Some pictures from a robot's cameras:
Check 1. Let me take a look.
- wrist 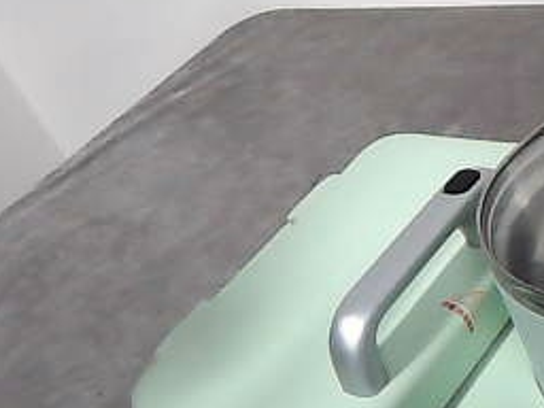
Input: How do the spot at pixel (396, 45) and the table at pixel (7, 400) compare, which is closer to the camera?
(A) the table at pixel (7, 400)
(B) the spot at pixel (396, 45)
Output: A
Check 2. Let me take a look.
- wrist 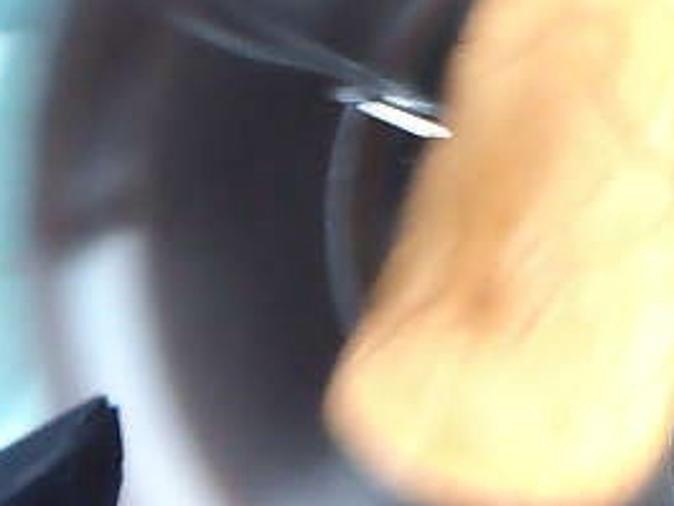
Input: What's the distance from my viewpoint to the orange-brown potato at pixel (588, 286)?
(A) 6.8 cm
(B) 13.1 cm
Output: B
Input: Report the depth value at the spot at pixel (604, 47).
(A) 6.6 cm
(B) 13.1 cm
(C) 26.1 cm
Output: B
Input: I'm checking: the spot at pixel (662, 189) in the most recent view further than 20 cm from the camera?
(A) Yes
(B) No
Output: B
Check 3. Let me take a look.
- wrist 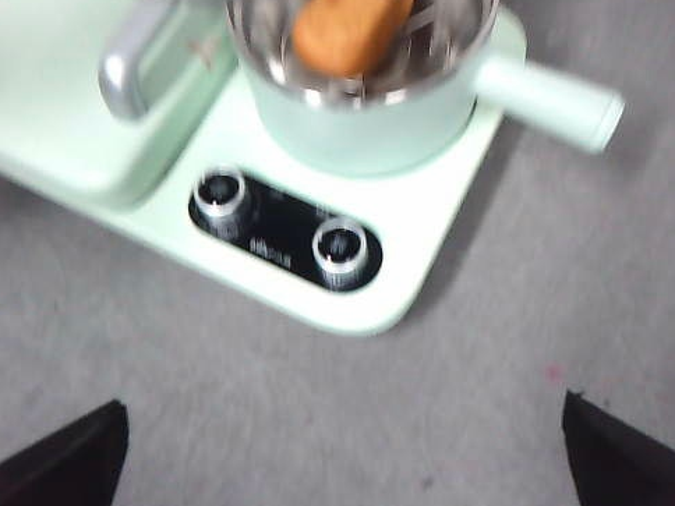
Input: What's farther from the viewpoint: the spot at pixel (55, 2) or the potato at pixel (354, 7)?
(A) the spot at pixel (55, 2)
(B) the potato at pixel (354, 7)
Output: A
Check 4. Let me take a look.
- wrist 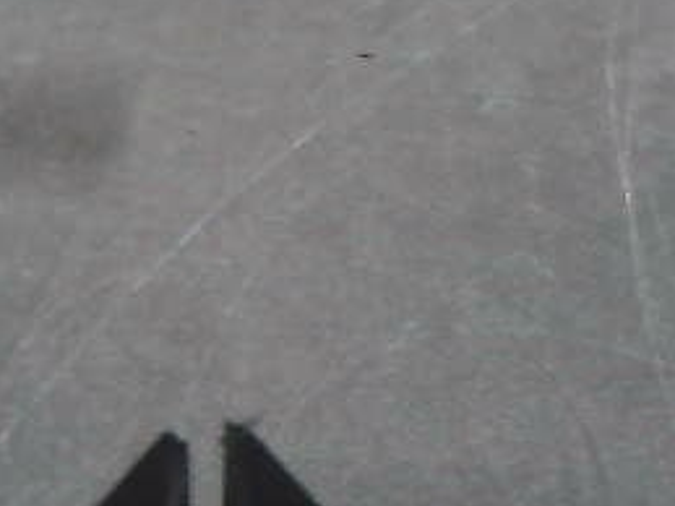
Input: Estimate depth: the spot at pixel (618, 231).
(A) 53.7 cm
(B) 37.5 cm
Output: B
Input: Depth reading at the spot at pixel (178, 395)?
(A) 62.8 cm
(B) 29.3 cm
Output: B
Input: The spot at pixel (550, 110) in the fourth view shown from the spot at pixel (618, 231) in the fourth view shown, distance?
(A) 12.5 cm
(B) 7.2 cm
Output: B
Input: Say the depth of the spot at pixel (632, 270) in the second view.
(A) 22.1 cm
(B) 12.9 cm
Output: B
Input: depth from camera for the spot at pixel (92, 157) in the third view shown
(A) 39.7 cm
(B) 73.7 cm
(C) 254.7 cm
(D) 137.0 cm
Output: A
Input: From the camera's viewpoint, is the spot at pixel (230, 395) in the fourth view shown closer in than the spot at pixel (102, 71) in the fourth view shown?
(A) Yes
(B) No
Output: A
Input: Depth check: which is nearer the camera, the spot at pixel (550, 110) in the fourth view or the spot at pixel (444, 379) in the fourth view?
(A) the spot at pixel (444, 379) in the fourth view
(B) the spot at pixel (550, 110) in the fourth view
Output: A
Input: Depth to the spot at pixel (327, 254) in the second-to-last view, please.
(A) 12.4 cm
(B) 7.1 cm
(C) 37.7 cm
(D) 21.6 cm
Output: C
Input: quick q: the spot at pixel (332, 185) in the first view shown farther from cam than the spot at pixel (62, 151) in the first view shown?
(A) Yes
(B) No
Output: B
